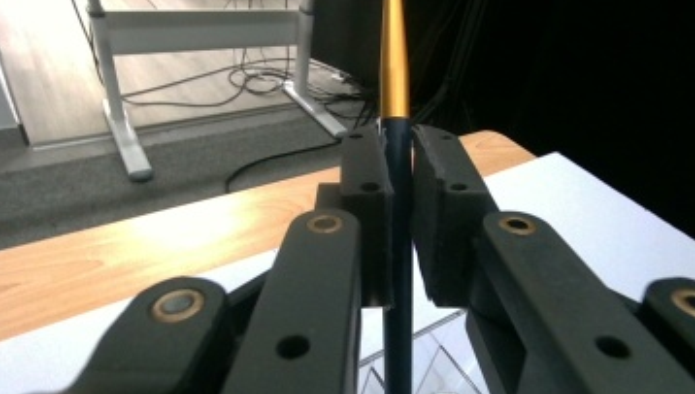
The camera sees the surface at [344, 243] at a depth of 7.3 centimeters.
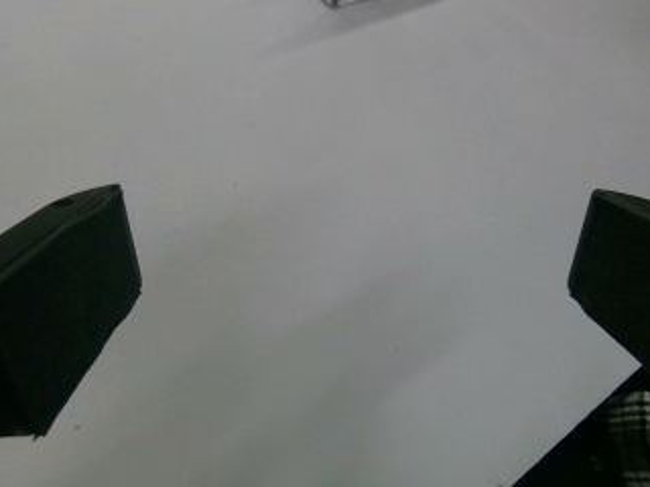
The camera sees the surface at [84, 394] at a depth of 16.7 centimeters.
